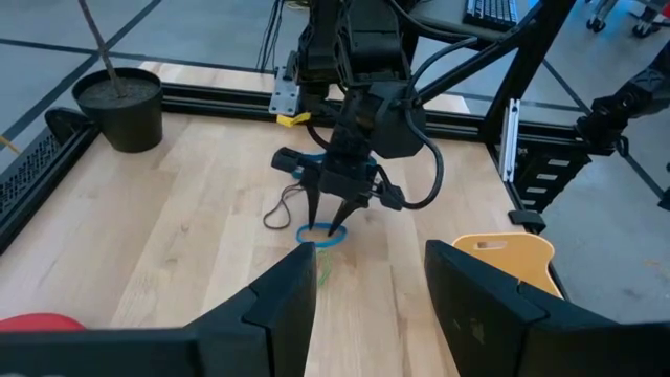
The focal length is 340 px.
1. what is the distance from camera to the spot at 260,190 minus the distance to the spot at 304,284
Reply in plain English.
It's 0.45 metres farther away.
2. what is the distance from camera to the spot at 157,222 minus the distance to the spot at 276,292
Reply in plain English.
It's 0.40 metres farther away.
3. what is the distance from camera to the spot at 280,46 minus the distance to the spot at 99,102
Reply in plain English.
It's 2.12 metres farther away.
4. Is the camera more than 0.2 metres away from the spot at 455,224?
yes
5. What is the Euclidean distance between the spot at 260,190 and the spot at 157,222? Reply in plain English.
Just about 0.15 metres.
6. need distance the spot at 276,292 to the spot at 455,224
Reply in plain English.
My estimate is 0.51 metres.
